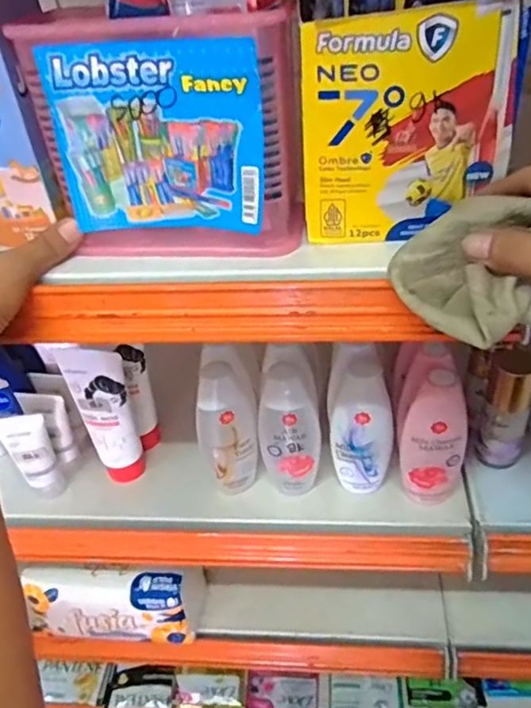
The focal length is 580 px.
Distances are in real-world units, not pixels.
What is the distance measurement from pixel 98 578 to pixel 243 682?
12.56 inches

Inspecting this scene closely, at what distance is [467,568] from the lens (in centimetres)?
48.0

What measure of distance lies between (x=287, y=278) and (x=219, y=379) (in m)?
0.14

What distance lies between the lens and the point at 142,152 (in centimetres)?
33.6

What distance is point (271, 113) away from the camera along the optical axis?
317 mm

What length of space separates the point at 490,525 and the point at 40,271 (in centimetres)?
39.7

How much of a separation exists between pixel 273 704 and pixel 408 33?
0.79m

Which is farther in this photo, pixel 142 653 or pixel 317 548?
pixel 142 653

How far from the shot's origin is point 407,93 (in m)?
0.30

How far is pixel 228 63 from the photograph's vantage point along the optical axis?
29.8 cm

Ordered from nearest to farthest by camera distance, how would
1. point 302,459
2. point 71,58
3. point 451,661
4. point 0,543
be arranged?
point 0,543 → point 71,58 → point 302,459 → point 451,661

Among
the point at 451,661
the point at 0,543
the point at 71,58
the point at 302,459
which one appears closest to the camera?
the point at 0,543

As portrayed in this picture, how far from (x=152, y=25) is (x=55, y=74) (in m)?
0.06

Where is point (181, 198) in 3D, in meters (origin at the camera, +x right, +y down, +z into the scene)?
(-0.050, -0.092, 0.349)

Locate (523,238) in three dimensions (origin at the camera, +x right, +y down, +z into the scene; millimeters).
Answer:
(122, -54, 272)

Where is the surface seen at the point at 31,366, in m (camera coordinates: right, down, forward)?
(-0.223, 0.013, 0.555)

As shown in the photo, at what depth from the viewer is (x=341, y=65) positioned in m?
0.30

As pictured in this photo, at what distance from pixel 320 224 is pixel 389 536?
28.7 centimetres

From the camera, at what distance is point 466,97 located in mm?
302

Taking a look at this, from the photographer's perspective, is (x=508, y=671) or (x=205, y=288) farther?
(x=508, y=671)

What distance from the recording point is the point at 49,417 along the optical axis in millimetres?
519

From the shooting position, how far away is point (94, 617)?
1.960 feet

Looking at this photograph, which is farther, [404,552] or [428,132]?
[404,552]
